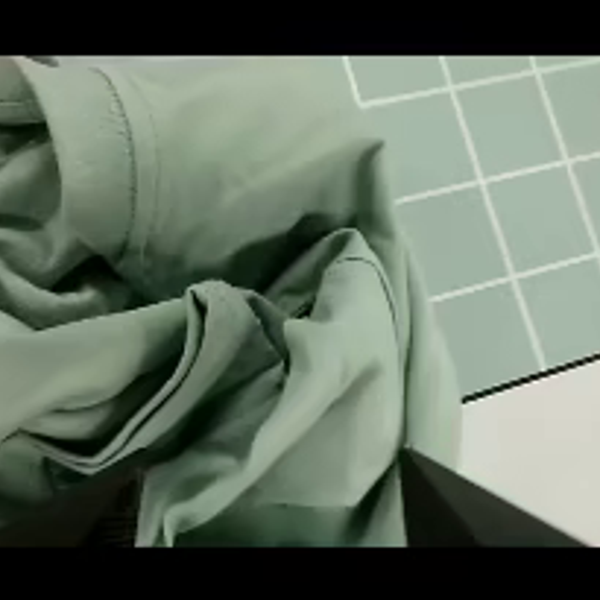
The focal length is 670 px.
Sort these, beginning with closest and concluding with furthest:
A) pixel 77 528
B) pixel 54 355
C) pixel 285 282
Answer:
pixel 77 528 → pixel 54 355 → pixel 285 282

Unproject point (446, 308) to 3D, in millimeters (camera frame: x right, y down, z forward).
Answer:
(75, 5, 347)

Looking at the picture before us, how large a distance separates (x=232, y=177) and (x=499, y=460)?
19.9 centimetres

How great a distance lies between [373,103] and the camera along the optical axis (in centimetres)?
35.7

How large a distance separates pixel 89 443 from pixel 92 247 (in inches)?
2.76

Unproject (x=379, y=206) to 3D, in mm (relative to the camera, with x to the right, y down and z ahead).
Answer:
(32, -38, 277)

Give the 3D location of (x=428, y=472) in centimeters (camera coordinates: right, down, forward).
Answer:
(3.4, 4.5, 17.4)

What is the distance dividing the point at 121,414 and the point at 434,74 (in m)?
0.250

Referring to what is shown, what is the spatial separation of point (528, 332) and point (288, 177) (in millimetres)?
170

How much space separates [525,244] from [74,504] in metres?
0.288

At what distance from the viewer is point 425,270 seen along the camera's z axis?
0.347m

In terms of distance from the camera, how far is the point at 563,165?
38.0cm

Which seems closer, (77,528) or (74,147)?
(77,528)

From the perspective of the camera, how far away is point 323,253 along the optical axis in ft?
0.887

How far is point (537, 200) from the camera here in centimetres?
37.3

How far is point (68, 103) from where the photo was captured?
0.220 meters

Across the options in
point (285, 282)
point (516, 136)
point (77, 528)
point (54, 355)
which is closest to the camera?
point (77, 528)

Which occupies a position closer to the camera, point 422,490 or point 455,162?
point 422,490

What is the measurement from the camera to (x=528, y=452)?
0.344 m

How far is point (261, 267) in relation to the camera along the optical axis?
28.0cm

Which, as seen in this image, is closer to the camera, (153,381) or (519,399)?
(153,381)

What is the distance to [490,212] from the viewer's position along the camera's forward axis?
1.193 ft

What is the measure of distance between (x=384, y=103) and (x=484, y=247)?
91 mm
